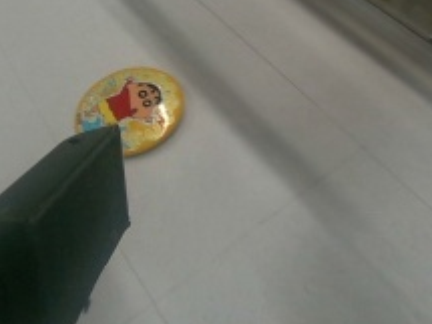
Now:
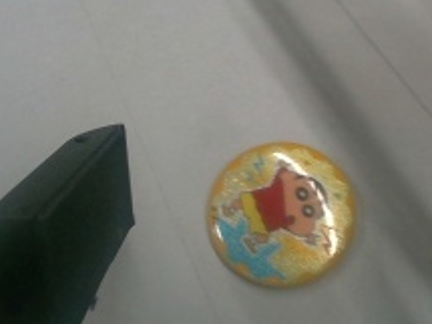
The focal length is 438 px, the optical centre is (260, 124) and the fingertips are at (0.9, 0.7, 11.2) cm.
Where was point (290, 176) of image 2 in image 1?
[135, 85]
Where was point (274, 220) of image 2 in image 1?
[122, 113]
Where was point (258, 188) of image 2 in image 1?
[111, 96]
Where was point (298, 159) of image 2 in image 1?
[140, 74]
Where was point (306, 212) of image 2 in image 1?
[145, 104]
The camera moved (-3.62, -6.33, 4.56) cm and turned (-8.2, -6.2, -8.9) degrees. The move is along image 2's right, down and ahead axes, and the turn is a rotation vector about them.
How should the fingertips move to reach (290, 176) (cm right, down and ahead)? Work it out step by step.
Same point in image 1: (135, 85)
Lens distortion: small
With the camera's turn undone = (135, 85) rotated by (8.2, 6.2, 8.9) degrees = (195, 7)
Disparity in y = 7 - 176 = -169 px
Pixels from centre = 7 - 124 = -117 px
Depth = (focal length × move down - pixels from centre × move ahead) / disparity = (438 × (-6.33) - (-117) × 4.56) / (-169) = (-2772.54 - (-533.52)) / (-169) = -2239.02 / (-169) = 13.2 cm
Right of the camera = (x - centre x) × depth / focal length = (290 - 260) × 13.2 / 438 = 0.9 cm
Down from the camera = (y - centre y) × depth / focal length = (176 - 124) × 13.2 / 438 = 1.6 cm
From the fingertips = (right, down, depth) - fingertips = (0.9, 1.6, 13.2) - (0.9, 0.7, 11.2) = (0.0, 0.9, 2.0) cm
Would the fingertips close on that exact spot? no
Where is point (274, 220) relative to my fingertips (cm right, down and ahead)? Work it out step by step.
Same point in image 1: (122, 113)
Lens distortion: small
With the camera's turn undone = (122, 113) rotated by (8.2, 6.2, 8.9) degrees = (179, 33)
Disparity in y = 33 - 220 = -187 px
Pixels from centre = 33 - 124 = -91 px
Depth = (focal length × move down - pixels from centre × move ahead) / disparity = (438 × (-6.33) - (-91) × 4.56) / (-187) = (-2772.54 - (-414.96)) / (-187) = -2357.58 / (-187) = 12.6 cm
Right of the camera = (x - centre x) × depth / focal length = (274 - 260) × 12.6 / 438 = 0.4 cm
Down from the camera = (y - centre y) × depth / focal length = (220 - 124) × 12.6 / 438 = 2.8 cm
From the fingertips = (right, down, depth) - fingertips = (0.4, 2.8, 12.6) - (0.9, 0.7, 11.2) = (-0.5, 2.1, 1.4) cm
Would the fingertips close on that exact spot? no
